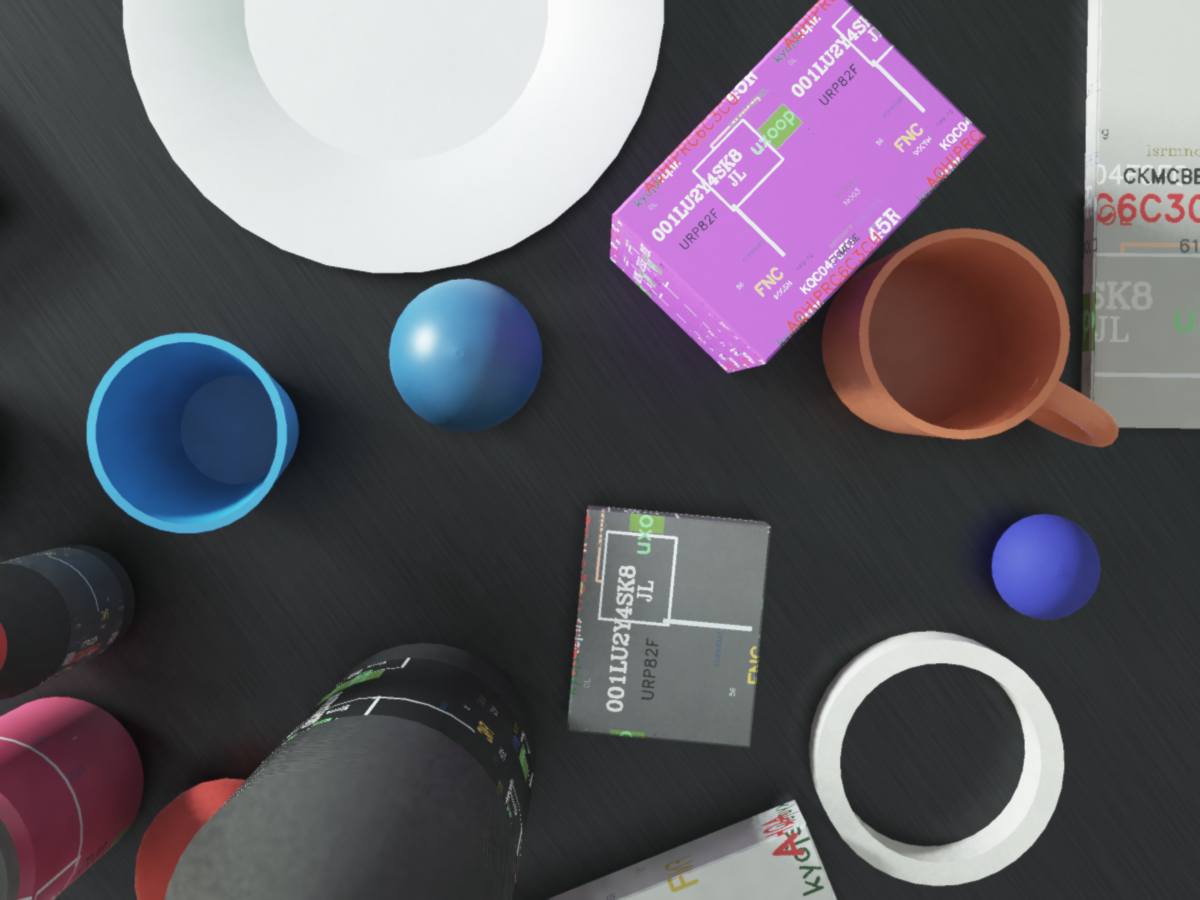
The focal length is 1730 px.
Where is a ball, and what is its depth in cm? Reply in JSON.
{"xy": [465, 355], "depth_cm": 61.5}
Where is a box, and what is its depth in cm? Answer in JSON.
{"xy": [669, 626], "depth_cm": 64.6}
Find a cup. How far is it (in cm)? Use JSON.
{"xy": [189, 432], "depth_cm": 66.9}
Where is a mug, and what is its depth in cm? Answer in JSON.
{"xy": [957, 343], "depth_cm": 66.7}
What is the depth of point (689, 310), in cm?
57.6
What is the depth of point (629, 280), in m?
0.671
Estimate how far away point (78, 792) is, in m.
0.595
